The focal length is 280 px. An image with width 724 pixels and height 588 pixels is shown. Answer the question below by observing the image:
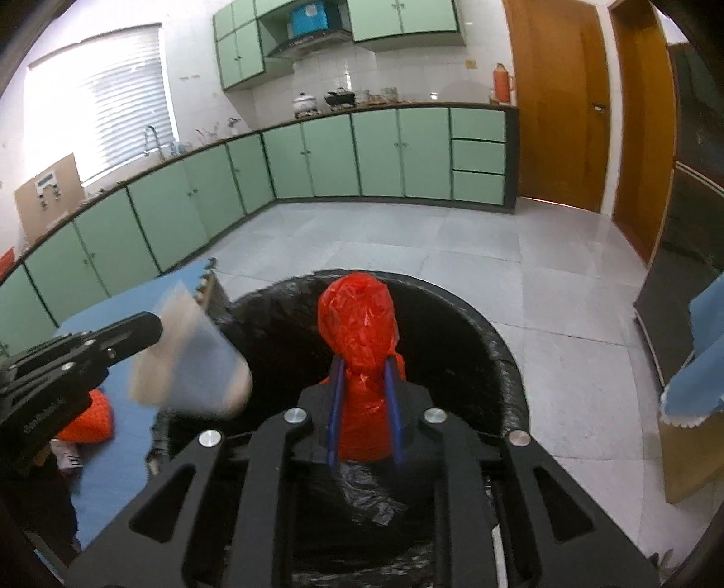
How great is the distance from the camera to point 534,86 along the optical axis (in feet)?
4.45

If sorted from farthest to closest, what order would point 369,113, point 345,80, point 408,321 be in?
point 345,80
point 369,113
point 408,321

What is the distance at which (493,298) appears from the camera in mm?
1025

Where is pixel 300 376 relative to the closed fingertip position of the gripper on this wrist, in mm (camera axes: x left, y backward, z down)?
(87, -230, 71)

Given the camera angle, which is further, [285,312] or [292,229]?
[292,229]

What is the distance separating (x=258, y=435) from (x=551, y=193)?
2.53m

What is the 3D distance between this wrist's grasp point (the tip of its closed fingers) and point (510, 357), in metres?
0.14

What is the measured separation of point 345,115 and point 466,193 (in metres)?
1.04

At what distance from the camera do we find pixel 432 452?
6.6cm

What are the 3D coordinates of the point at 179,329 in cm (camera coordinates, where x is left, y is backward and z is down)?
(11.3, -14.3, 2.0)

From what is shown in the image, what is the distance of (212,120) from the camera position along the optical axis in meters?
1.99

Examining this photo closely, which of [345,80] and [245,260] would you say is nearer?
[245,260]

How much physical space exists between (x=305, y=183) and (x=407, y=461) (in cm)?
243.6

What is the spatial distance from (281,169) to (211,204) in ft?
2.42

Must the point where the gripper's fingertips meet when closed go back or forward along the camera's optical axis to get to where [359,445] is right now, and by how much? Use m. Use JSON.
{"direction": "back", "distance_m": 0.020}

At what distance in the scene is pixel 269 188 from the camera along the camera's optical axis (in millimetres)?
2341

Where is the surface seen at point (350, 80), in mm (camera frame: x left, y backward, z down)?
(120, -1917, -1916)

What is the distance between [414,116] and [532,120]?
99.4cm

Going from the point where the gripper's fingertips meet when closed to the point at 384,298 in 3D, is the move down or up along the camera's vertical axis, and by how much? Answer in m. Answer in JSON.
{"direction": "up", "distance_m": 0.036}

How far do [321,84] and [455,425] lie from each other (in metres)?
2.84

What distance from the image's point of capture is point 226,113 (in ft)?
6.88

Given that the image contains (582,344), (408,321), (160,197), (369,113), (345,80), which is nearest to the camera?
(408,321)

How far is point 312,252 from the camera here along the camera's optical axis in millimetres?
1529

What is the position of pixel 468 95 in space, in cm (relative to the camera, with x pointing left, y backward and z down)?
(-81.6, -165.2, -158.2)

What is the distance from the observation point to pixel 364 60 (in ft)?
5.75

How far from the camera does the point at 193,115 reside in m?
1.79

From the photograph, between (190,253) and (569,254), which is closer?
(569,254)
